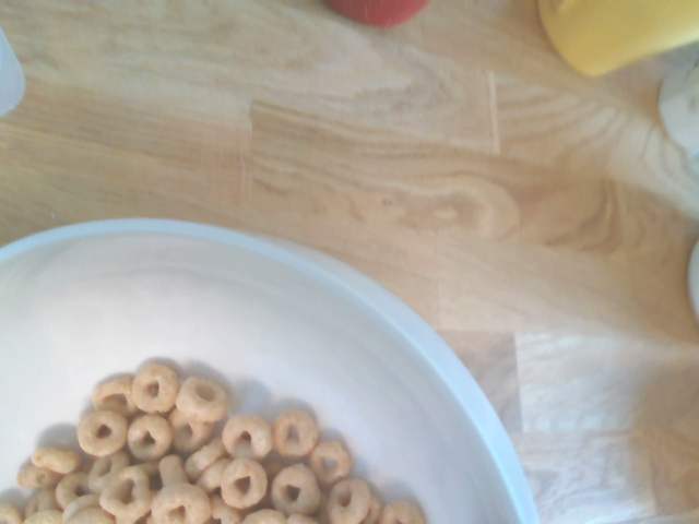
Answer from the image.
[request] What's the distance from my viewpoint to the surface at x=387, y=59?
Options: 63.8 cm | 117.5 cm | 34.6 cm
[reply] 34.6 cm
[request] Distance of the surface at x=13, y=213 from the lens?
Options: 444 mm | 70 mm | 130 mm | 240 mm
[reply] 240 mm
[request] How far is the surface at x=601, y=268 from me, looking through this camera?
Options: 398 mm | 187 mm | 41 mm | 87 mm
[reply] 398 mm
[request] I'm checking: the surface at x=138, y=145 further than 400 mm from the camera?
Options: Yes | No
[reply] No
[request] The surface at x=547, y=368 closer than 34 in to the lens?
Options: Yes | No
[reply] Yes
